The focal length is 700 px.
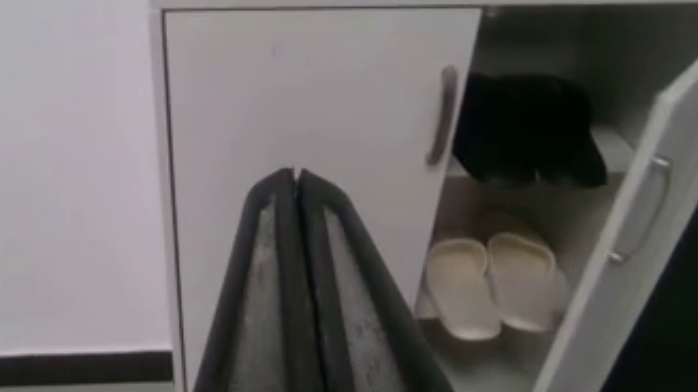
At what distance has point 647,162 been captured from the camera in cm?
55.5

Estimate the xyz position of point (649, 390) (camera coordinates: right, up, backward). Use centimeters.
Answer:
(33.3, -22.1, -83.9)

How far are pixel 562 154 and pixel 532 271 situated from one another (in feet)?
0.566

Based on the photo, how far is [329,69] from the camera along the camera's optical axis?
46.3 centimetres

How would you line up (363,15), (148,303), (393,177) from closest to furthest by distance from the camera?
1. (363,15)
2. (393,177)
3. (148,303)

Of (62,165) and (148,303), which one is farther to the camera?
(148,303)

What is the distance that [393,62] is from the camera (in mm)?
472

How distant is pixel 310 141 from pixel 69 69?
0.313m

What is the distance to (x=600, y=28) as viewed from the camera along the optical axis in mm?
720

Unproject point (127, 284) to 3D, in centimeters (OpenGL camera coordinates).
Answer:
(-27.4, -11.0, -83.9)

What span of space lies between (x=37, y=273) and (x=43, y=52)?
29.1 cm

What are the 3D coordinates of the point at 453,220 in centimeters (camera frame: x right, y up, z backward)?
(11.4, -2.9, -81.7)

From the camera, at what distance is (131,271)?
0.829 meters

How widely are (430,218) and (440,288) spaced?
7.43 inches

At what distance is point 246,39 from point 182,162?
3.89 inches

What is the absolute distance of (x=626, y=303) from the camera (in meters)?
0.669

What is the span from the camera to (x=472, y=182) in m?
0.824

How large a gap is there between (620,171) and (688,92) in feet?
0.450

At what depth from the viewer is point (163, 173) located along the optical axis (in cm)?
47.8

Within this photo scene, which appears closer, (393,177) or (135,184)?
(393,177)

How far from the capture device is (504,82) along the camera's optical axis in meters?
0.697

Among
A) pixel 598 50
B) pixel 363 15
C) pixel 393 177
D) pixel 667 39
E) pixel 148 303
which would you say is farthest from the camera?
pixel 148 303
